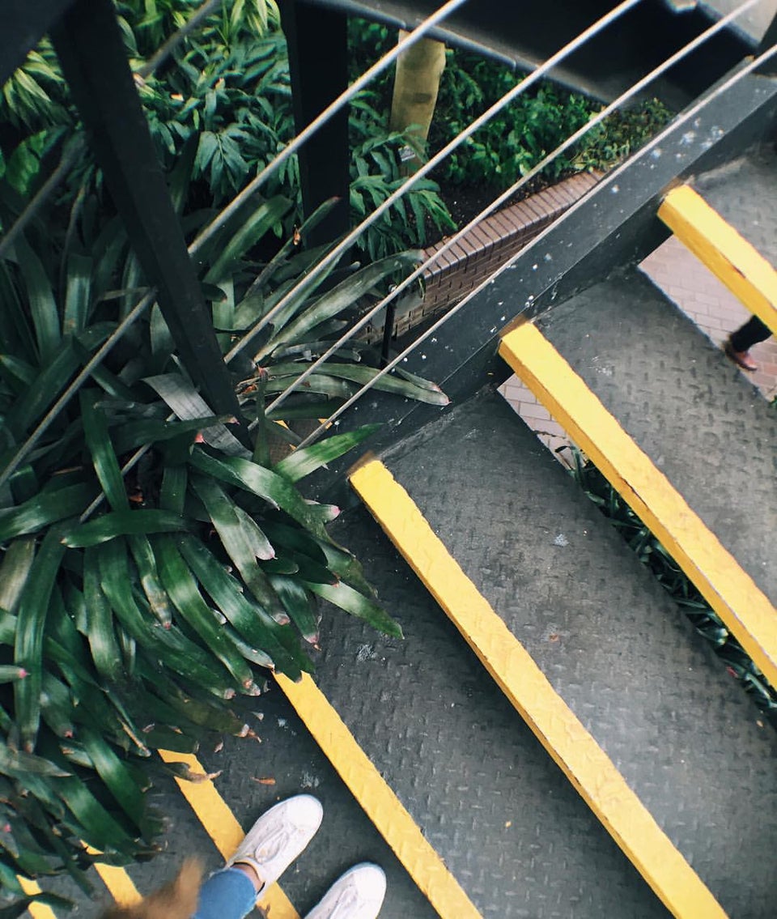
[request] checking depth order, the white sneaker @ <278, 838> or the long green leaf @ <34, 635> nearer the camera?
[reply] the long green leaf
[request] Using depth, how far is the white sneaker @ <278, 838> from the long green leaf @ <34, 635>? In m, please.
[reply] about 0.77 m
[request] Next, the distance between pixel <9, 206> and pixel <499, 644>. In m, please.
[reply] about 1.30 m
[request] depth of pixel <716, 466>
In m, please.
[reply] about 2.03 m
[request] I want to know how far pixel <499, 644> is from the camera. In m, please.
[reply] about 1.99 m
